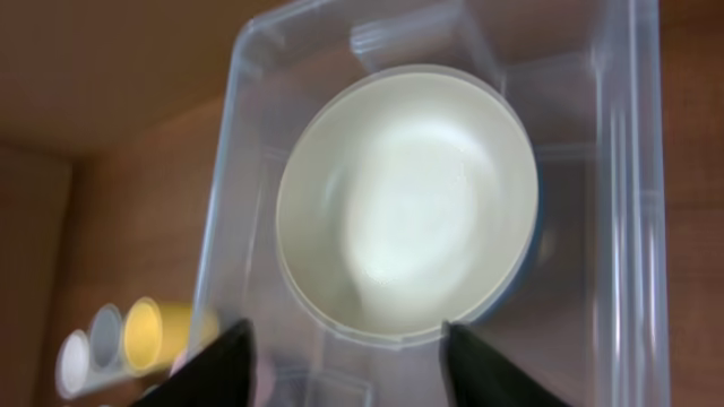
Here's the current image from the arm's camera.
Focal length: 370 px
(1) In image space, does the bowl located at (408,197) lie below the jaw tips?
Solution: No.
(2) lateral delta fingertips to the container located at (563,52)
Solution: The left/right gap between the gripper fingers and the container located at (563,52) measures 0.164 metres right.
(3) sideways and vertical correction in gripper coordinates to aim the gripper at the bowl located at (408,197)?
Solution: The sideways and vertical offset from the gripper's axis to the bowl located at (408,197) is 0.040 metres right and 0.053 metres down.
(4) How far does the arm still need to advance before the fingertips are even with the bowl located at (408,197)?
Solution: Along the gripper's pointing direction, the bowl located at (408,197) lies ahead of the fingertips by 0.210 metres.
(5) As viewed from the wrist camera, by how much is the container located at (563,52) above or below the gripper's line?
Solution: For the arm to point straight at the container located at (563,52), its up/down shift in the gripper's own frame is 0.059 metres up.
